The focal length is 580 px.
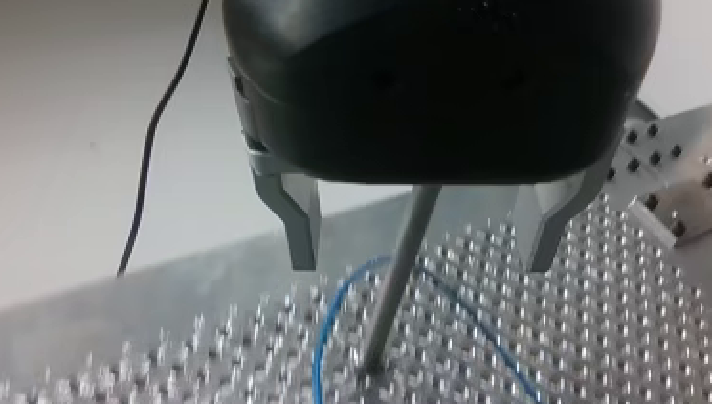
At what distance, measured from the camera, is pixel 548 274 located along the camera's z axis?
0.41 metres

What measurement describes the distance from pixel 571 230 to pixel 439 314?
0.14 m

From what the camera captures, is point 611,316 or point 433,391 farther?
point 611,316

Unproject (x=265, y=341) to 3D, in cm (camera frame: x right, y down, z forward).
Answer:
(-5.3, 8.2, 34.2)

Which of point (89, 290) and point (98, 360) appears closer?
point (98, 360)

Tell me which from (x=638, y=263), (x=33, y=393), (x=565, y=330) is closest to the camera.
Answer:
(x=33, y=393)

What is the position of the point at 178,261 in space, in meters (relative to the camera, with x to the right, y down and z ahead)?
(-0.112, 0.038, 0.372)

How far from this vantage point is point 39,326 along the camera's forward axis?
1.081ft

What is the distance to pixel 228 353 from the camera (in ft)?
1.10

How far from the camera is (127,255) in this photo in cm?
37.6

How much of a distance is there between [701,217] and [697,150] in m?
0.10

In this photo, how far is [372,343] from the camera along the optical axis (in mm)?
321

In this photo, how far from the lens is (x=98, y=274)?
0.37 metres

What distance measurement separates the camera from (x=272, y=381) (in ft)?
1.07

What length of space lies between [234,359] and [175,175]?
0.511 feet

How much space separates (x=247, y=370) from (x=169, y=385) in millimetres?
42

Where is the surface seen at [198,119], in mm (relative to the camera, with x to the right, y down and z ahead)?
(-126, -65, 472)

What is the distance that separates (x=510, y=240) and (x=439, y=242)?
0.06 m

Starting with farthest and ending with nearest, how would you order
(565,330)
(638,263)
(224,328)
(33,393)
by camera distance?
(638,263), (565,330), (224,328), (33,393)

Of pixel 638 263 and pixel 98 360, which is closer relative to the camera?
pixel 98 360

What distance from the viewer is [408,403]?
1.079 ft

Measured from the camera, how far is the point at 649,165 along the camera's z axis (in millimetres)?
514

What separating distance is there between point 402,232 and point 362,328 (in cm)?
11.8
